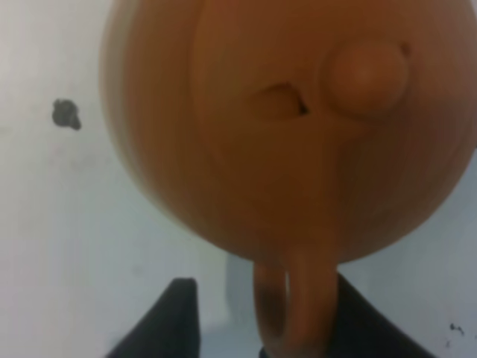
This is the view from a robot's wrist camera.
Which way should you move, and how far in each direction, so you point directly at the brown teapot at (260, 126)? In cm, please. 0.1 to the right; 5.1 up
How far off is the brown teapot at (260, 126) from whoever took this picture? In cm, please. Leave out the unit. 8.3
